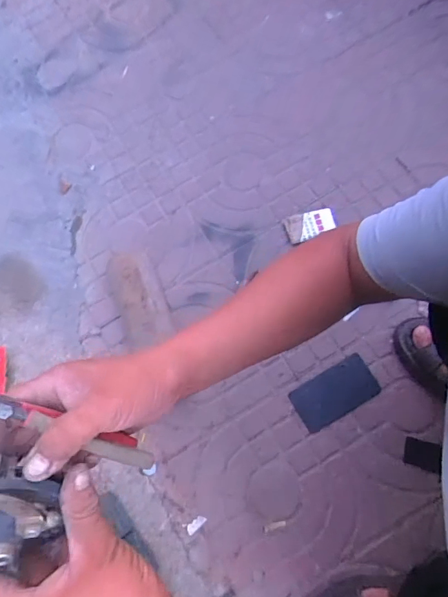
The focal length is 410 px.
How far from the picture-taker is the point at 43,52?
1.078 m

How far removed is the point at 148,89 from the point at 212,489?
0.917 m

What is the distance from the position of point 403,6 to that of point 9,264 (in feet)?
3.798

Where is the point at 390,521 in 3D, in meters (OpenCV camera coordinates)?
(0.288, 0.388, 0.711)

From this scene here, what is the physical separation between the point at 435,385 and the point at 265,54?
2.996ft

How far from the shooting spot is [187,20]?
112.4 cm

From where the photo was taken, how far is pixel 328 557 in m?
0.708

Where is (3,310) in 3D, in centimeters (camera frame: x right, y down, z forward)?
(-45.5, 2.5, 84.5)

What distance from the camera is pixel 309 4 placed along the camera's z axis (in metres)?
1.094

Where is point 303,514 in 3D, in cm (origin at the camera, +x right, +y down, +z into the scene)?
(14.1, 38.2, 72.3)

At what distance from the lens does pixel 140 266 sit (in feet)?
2.714

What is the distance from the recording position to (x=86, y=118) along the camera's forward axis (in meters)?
1.029

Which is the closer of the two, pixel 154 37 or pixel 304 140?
pixel 304 140

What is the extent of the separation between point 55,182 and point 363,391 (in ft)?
2.702

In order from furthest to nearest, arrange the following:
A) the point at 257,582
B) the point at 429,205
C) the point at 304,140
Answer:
the point at 304,140 → the point at 257,582 → the point at 429,205

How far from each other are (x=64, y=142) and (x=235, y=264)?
53.5 centimetres

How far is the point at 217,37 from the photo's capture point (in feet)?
3.711

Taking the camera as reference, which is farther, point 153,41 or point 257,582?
point 153,41

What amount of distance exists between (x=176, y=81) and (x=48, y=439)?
0.982m

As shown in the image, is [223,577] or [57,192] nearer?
[223,577]

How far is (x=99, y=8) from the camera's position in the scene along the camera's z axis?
115.7 cm

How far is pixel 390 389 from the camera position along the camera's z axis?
0.782 metres

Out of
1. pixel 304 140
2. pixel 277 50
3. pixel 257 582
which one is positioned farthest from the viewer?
pixel 277 50
